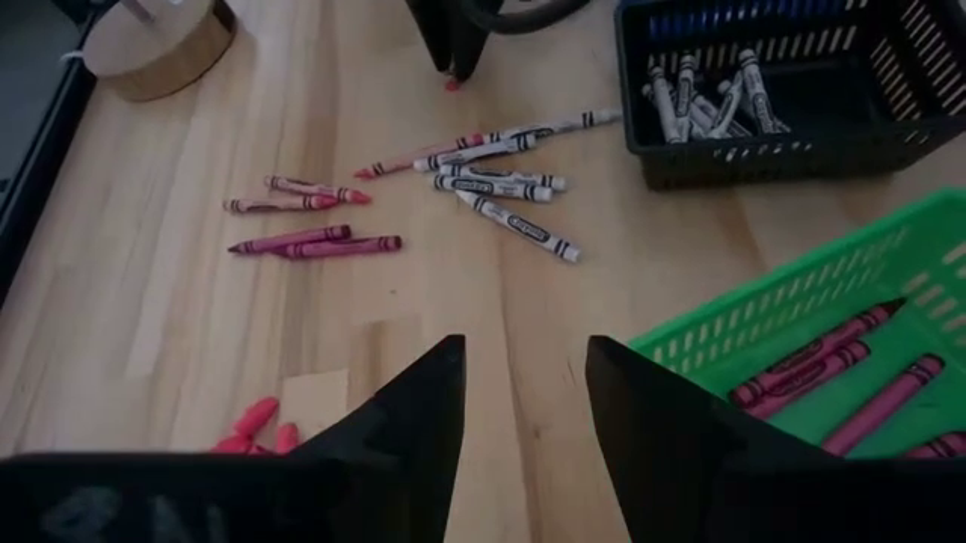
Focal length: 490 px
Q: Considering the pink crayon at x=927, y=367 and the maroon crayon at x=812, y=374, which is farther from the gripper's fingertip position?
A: the pink crayon
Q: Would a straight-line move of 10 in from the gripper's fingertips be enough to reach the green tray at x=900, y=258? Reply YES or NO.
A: YES
